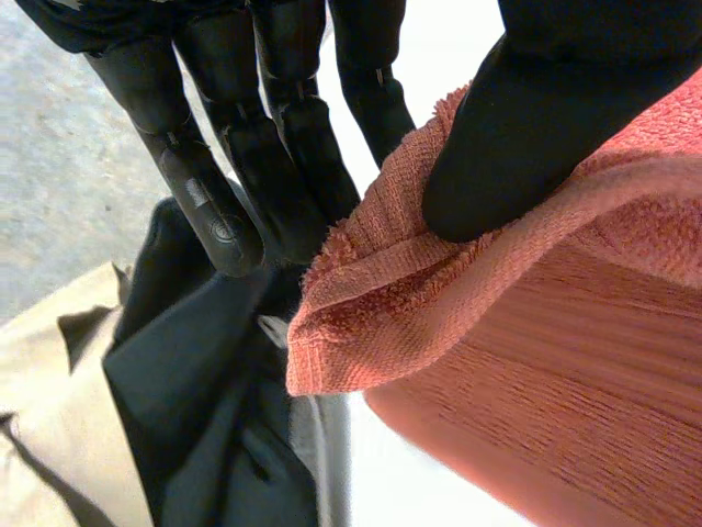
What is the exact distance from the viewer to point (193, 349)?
6.71 inches

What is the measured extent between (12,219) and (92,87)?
18.4cm

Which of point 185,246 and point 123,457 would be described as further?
point 185,246

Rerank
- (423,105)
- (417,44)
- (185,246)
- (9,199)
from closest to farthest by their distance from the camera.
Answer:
(185,246)
(423,105)
(417,44)
(9,199)

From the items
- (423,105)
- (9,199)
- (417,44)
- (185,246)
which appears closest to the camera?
(185,246)

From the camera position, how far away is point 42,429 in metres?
0.151

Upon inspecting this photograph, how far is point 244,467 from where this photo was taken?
18.2 centimetres

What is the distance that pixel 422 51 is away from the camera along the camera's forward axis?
37.0 cm

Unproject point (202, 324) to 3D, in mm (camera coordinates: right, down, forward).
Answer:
(-59, 23, 170)

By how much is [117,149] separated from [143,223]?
98 mm

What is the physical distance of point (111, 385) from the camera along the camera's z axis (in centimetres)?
15.8

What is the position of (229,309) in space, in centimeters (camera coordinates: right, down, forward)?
(-4.9, 1.7, 17.4)

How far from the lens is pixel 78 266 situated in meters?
0.553

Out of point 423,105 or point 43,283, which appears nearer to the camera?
point 423,105

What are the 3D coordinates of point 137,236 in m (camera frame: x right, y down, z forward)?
(-0.291, -0.042, 0.581)

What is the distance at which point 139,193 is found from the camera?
571 mm

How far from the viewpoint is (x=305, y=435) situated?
0.677 feet

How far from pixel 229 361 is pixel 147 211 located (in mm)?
471

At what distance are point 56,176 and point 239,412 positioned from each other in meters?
0.483

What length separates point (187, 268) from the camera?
0.185m

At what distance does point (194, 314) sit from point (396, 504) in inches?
4.22

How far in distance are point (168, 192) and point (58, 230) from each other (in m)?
0.139
